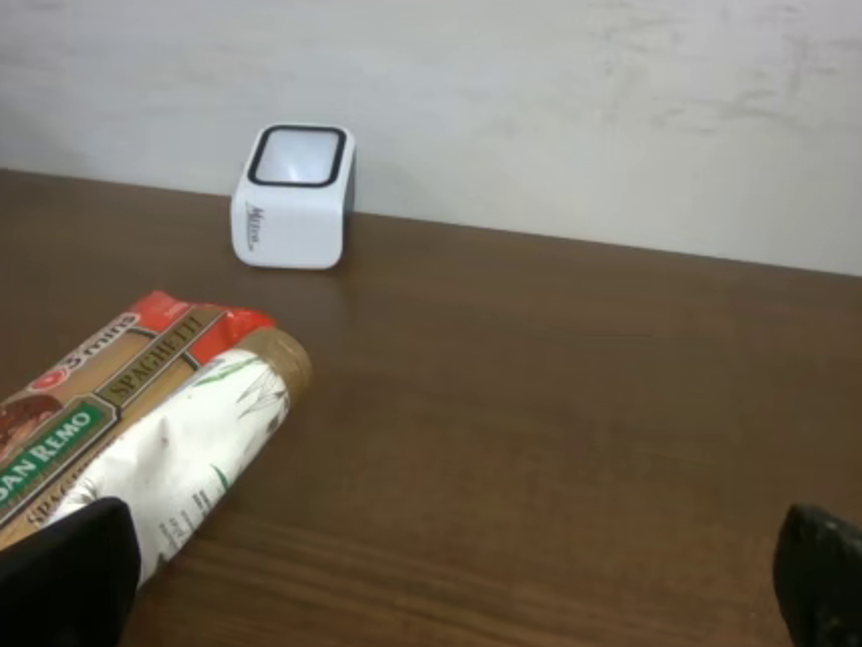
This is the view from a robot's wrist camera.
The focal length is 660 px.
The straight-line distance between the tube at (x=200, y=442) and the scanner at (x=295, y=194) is 10.5 inches.
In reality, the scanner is 3.7 inches wide.
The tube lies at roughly 11.8 inches from the camera.
